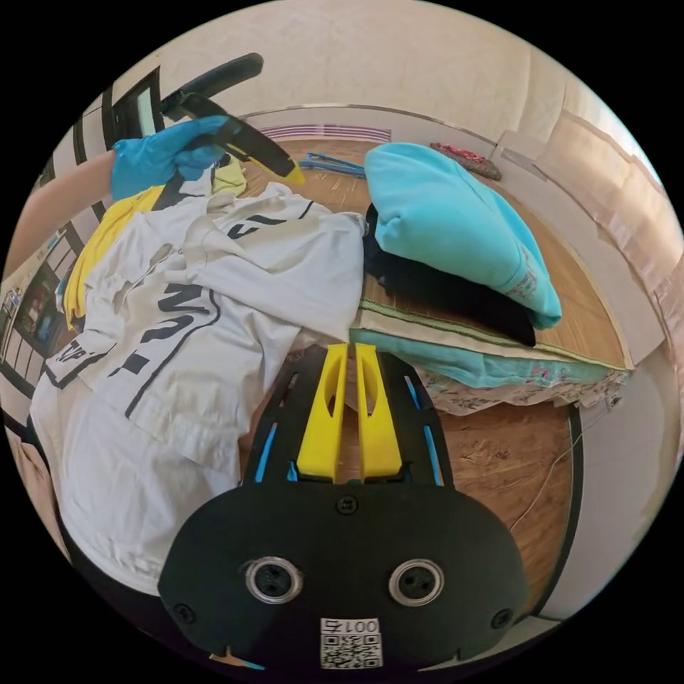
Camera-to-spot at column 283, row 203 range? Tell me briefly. About 29.9 centimetres from the camera.
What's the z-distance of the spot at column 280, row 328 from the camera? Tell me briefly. That's 18.4 centimetres.
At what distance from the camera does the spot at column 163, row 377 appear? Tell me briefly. Its depth is about 12.9 centimetres.
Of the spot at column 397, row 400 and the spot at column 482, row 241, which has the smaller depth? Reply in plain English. The spot at column 397, row 400, by the look of it.
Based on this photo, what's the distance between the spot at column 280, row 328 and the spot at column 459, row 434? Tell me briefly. roughly 75.2 centimetres
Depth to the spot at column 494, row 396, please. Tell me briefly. Around 31.7 centimetres.
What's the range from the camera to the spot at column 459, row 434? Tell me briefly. 63.1 centimetres, roughly.
